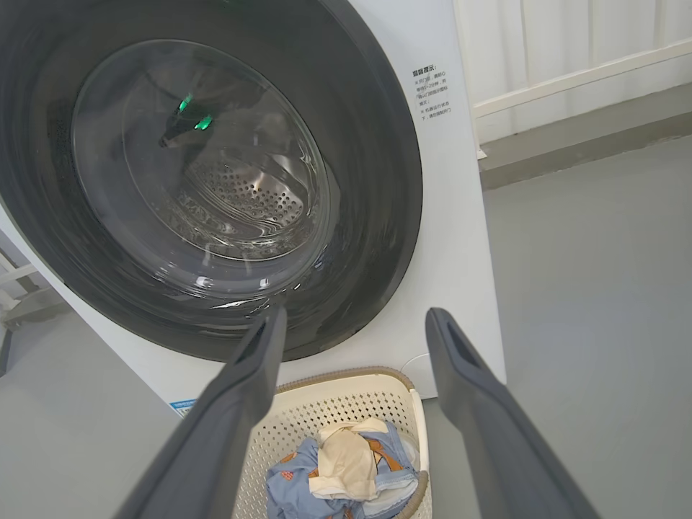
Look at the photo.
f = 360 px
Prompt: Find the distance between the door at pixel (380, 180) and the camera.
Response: 325 millimeters

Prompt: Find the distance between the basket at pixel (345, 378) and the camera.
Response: 522 millimeters

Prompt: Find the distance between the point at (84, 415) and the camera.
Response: 860 millimeters

